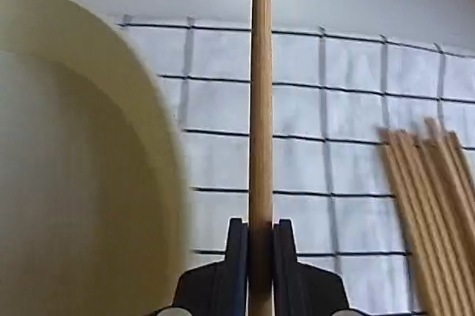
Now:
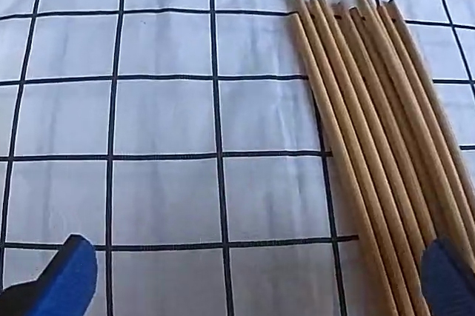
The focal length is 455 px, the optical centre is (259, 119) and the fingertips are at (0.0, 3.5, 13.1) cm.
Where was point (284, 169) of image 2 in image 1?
[379, 265]
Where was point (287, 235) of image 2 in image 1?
[381, 311]
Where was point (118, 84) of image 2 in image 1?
[256, 197]
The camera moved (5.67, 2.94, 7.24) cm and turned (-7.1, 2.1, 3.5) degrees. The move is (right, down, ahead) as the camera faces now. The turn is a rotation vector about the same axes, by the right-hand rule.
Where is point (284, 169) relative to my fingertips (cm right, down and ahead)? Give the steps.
Match in image 1: (379, 265)
Lens distortion: too large to triangulate
Estimated depth: about 19.7 cm
Right of the camera = (x - centre x) * depth / focal length = (284 - 259) * 19.7 / 455 = 1.1 cm
Down from the camera = (y - centre y) * depth / focal length = (169 - 119) * 19.7 / 455 = 2.2 cm
Offset = (right, down, depth) - fingertips = (1.1, 2.2, 19.7) - (0.0, 3.5, 13.1) = (1.1, -1.3, 6.6) cm
Between the fingers? no
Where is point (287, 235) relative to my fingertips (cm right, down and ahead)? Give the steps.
Match in image 1: (381, 311)
Lens distortion: too large to triangulate
Estimated depth: about 18.4 cm
Right of the camera = (x - centre x) * depth / focal length = (287 - 259) * 18.4 / 455 = 1.1 cm
Down from the camera = (y - centre y) * depth / focal length = (235 - 119) * 18.4 / 455 = 4.7 cm
Offset = (right, down, depth) - fingertips = (1.1, 4.7, 18.4) - (0.0, 3.5, 13.1) = (1.1, 1.2, 5.3) cm
Between the fingers? no
